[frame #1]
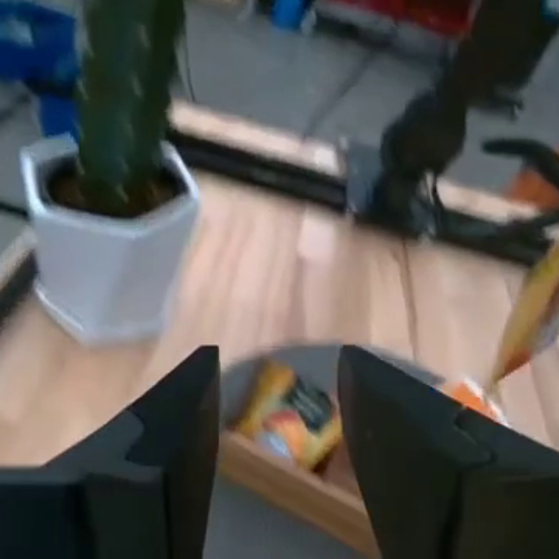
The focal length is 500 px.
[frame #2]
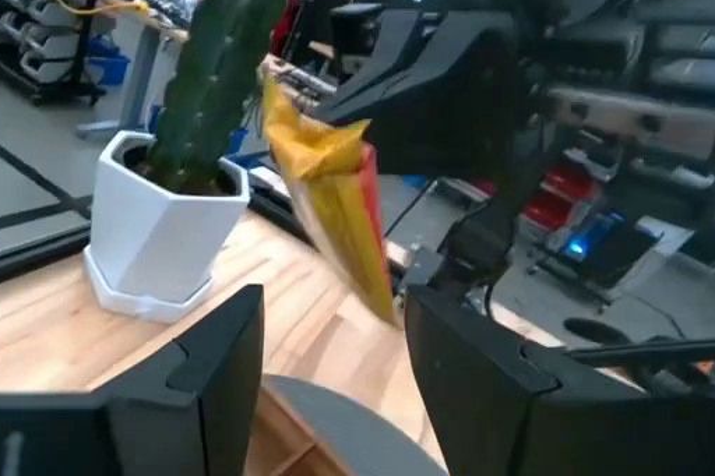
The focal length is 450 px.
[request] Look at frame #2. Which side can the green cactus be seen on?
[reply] Left
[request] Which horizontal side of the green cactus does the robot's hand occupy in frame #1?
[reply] Right
